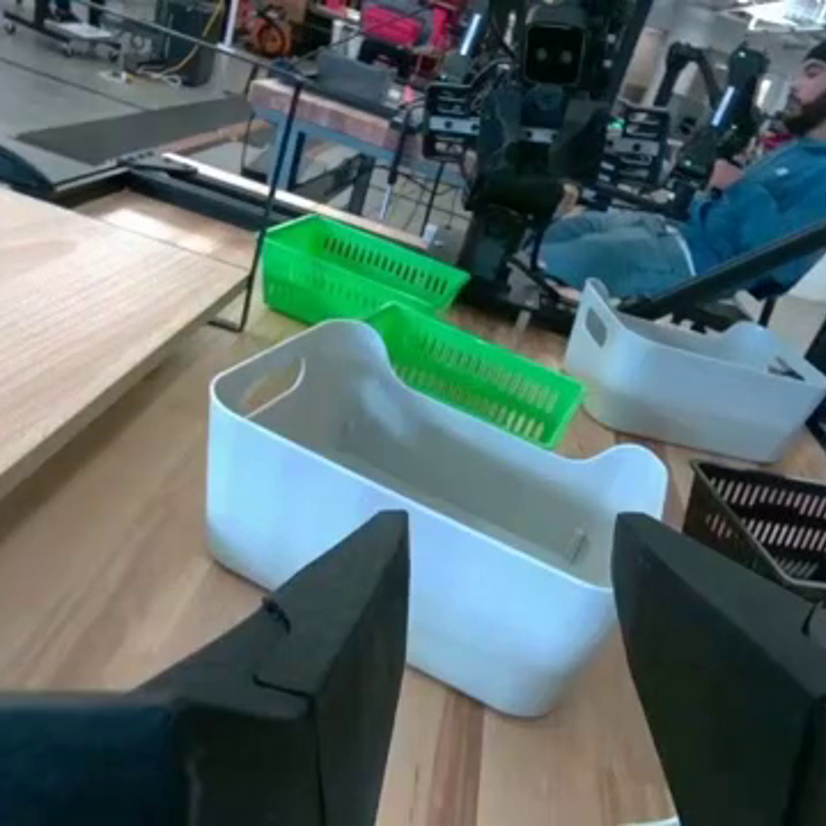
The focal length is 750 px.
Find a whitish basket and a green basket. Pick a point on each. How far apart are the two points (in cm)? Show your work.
Whitish basket: at (306, 485), depth ≈ 29.5 cm
Green basket: at (338, 271), depth ≈ 55.7 cm
Gap across the image ≈ 14.0 cm
Depth gap = 55.7 - 29.5 = 26.2 cm
Distance = √(gap across the image² + depth gap²) = √(14.0² + 26.2²) = 29.7 cm
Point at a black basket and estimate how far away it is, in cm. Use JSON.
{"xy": [822, 538], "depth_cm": 51.0}
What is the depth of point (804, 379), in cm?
62.1
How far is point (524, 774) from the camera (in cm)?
28.8
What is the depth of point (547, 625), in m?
0.282
